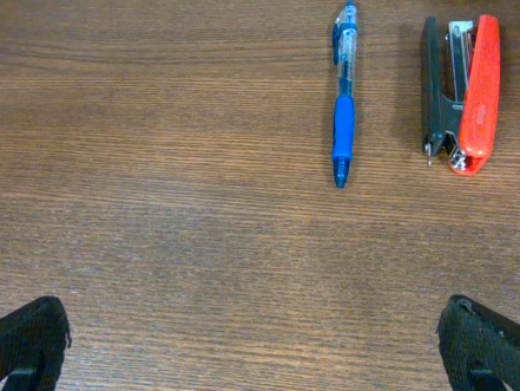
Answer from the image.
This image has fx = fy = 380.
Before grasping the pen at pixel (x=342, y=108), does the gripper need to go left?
no
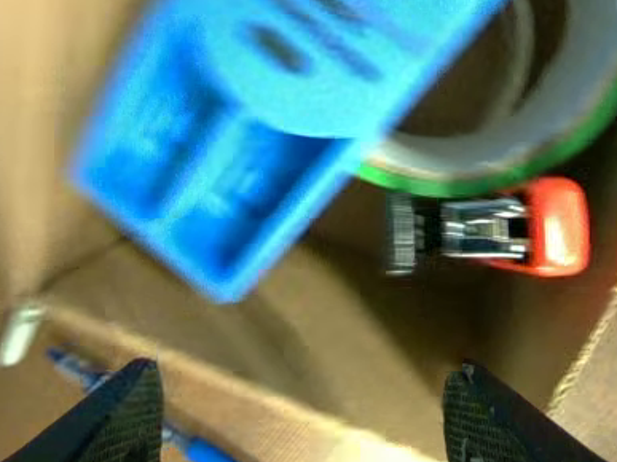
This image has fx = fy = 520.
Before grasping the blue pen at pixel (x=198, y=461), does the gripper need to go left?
yes
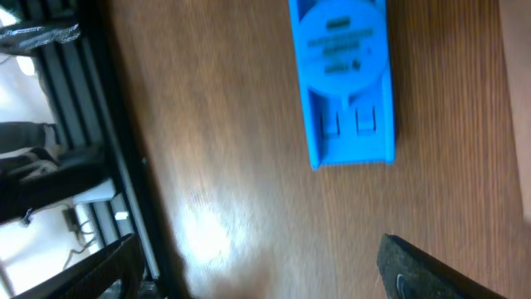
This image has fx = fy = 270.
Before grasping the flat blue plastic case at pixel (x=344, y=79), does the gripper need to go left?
no
